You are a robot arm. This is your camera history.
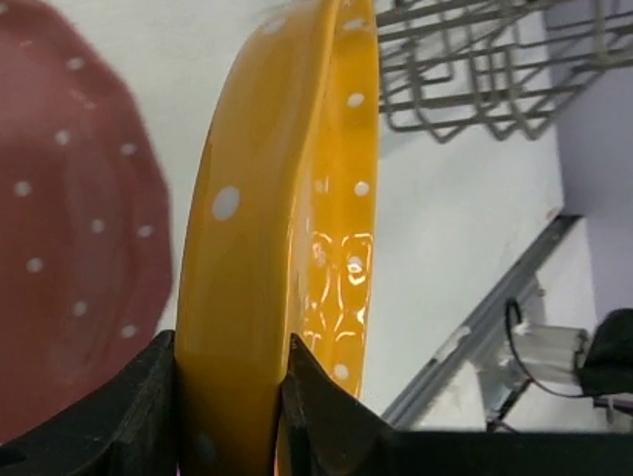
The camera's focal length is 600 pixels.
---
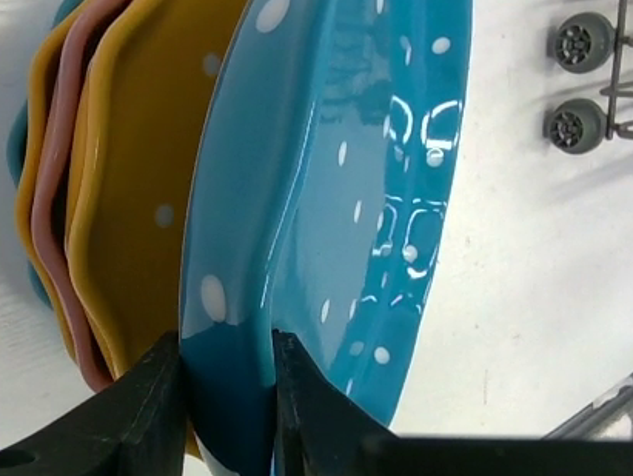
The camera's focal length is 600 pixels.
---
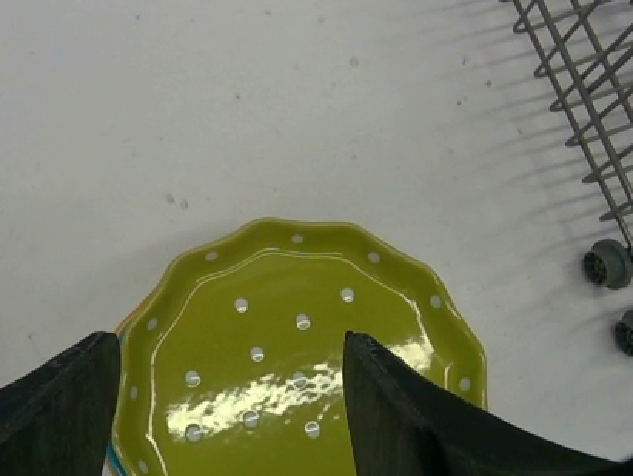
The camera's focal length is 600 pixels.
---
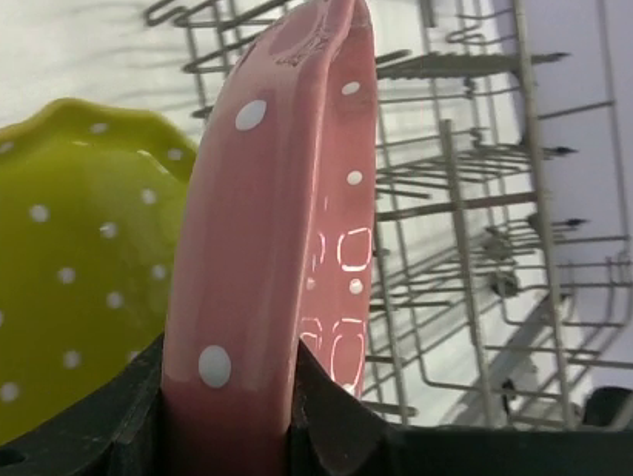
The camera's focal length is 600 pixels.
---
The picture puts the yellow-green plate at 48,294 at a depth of 23.1 cm.
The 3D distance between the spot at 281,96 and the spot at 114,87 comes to 30.7 cm.
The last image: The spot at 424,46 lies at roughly 69.1 cm from the camera.
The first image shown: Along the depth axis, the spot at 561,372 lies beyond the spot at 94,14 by 37.2 cm.
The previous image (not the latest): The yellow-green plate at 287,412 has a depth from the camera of 30.4 cm.
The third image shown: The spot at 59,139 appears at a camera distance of 44.0 cm.
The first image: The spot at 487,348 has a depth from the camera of 68.2 cm.
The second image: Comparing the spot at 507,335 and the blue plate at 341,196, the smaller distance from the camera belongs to the blue plate at 341,196.
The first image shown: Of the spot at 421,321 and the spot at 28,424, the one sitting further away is the spot at 421,321.
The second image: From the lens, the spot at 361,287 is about 23.8 cm away.
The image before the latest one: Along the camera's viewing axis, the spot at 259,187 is 44.6 cm out.
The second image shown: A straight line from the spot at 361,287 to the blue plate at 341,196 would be 4.5 cm long.
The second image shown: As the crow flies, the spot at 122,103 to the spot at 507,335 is 37.3 cm.
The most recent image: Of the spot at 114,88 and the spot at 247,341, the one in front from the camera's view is the spot at 247,341.
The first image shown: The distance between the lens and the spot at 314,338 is 26.0 cm.
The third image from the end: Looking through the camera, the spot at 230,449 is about 12.5 cm away.
